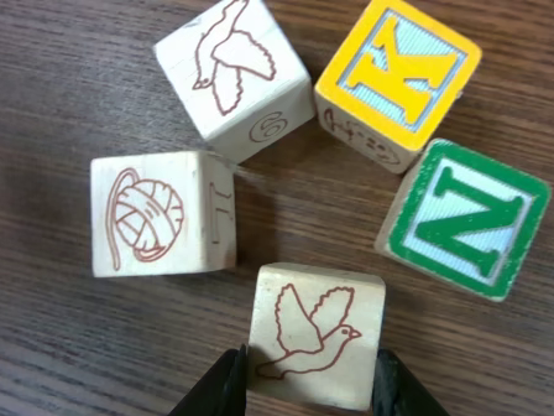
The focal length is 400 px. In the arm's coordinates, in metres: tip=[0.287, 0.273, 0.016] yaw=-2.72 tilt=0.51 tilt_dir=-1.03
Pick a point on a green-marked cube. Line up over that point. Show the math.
Green-marked cube: at (458, 230)
Going straight down, the gripper lands at: (309, 369)
Error right in the picture ≈ 0.034 m
Error up in the picture ≈ 0.033 m
Picture right, in the arm's axes = (cos(yaw), sin(yaw)) = (cos(-2.72), sin(-2.72)) = (-0.912, -0.409)
Picture up, in the arm's axes = (-sin(yaw), cos(yaw)) = (0.409, -0.912)
Move = error right × picture right + error up × picture up = 0.034 × (-0.912, -0.409) + 0.033 × (0.409, -0.912) = (-0.018, -0.044) m
Goal = tip + move = (0.287, 0.273) + (-0.018, -0.044) = (0.269, 0.229) m
Distance to move = √((-0.018)² + (-0.044)²) = 0.048 m
Already lined up (within 0.02 m)? 0.048 ≥ 0.02, so no
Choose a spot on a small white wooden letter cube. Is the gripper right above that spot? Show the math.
Small white wooden letter cube: at (318, 303)
Going straight down, the gripper lands at: (309, 369)
Error right in the picture ≈ 0.002 m
Error up in the picture ≈ 0.016 m
Picture right, in the arm's axes = (cos(yaw), sin(yaw)) = (cos(-2.72), sin(-2.72)) = (-0.912, -0.409)
Picture up, in the arm's axes = (-sin(yaw), cos(yaw)) = (0.409, -0.912)
Move = error right × picture right + error up × picture up = 0.002 × (-0.912, -0.409) + 0.016 × (0.409, -0.912) = (0.005, -0.015) m
Goal = tip + move = (0.287, 0.273) + (0.005, -0.015) = (0.292, 0.258) m
Distance to move = √(0.005² + (-0.015)²) = 0.016 m
Lined up (within 0.02 m)? 0.016 < 0.02, so yes
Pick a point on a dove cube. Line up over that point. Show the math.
Dove cube: at (228, 57)
Going straight down, the gripper lands at: (309, 369)
Error right in the picture ≈ -0.020 m
Error up in the picture ≈ 0.075 m
Picture right, in the arm's axes = (cos(yaw), sin(yaw)) = (cos(-2.72), sin(-2.72)) = (-0.912, -0.409)
Picture up, in the arm's axes = (-sin(yaw), cos(yaw)) = (0.409, -0.912)
Move = error right × picture right + error up × picture up = -0.020 × (-0.912, -0.409) + 0.075 × (0.409, -0.912) = (0.049, -0.060) m
Goal = tip + move = (0.287, 0.273) + (0.049, -0.060) = (0.336, 0.213) m
Distance to move = √(0.049² + (-0.060)²) = 0.077 m
Already lined up (within 0.02 m)? 0.077 ≥ 0.02, so no
